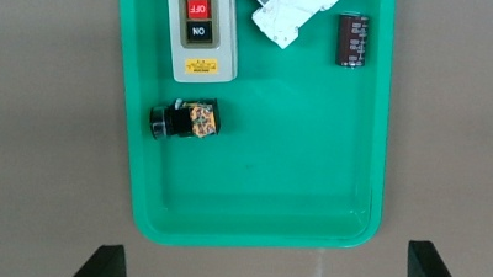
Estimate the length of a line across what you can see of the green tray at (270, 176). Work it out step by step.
Real span ≈ 26.3 cm
Opposite edges: (125, 84), (390, 88)
Apparent span = √((390 − 125)² + (88 − 84)²) = 265 px
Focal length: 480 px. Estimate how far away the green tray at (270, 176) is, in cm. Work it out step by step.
Depth = focal length × real span ÷ apparent span = 480 × 26.3 ÷ 265 = 47.6 cm
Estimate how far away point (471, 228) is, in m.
0.545
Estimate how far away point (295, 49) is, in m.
0.494
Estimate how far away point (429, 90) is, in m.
0.507
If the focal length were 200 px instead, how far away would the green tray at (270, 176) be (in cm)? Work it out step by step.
Depth = focal length × real span ÷ apparent span = 200 × 26.3 ÷ 265 = 19.8 cm
